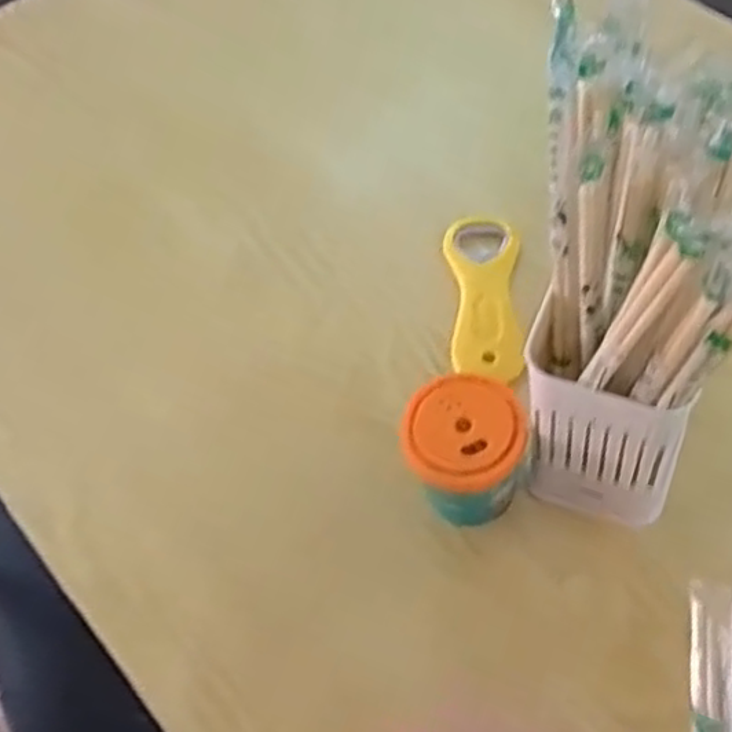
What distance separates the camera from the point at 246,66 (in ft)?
2.160

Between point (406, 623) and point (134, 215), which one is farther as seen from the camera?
point (134, 215)

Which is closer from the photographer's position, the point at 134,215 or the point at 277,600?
the point at 277,600

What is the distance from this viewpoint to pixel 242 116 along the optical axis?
64.0cm

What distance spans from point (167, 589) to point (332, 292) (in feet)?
0.651

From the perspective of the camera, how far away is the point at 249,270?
0.579m

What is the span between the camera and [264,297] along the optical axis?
567 millimetres

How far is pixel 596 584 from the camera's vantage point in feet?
1.441

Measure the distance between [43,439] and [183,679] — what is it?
16.9 centimetres

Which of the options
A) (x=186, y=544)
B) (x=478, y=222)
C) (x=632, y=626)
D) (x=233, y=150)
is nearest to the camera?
(x=632, y=626)

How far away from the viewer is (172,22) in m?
0.688

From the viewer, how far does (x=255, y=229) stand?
0.592 meters

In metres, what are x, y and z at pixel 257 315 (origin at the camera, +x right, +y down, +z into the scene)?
(-0.064, -0.031, 0.562)

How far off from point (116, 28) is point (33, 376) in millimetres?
287

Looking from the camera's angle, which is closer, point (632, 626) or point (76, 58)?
point (632, 626)

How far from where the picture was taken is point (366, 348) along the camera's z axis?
539 millimetres

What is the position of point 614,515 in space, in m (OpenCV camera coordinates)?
(0.129, 0.078, 0.455)

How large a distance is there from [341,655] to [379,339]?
0.185 m

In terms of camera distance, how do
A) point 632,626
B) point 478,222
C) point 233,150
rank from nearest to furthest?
point 632,626
point 478,222
point 233,150

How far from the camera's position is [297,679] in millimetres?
443

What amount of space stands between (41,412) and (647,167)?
38.8 centimetres

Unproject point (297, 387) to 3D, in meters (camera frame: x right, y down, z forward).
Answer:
(-0.038, 0.012, 0.531)

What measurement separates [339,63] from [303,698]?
43.5 centimetres
